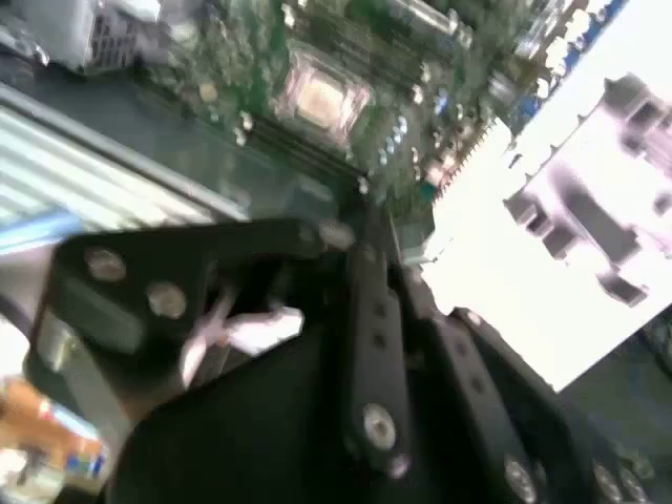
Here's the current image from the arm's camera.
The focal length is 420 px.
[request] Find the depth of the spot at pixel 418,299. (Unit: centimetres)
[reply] 11.4 cm.
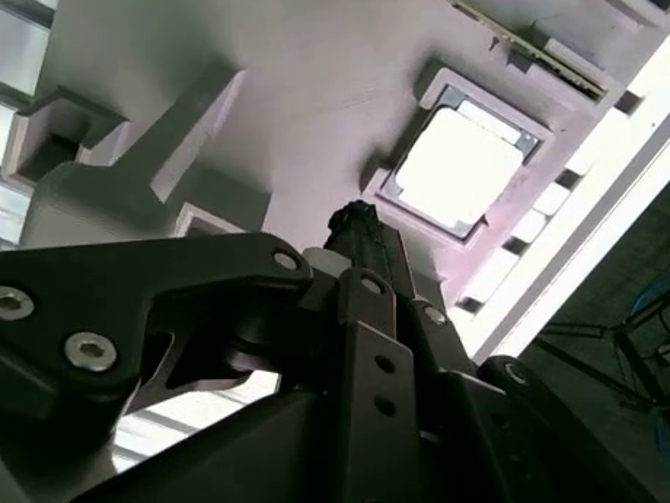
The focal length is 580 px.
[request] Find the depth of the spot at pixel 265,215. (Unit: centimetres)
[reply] 25.5 cm.
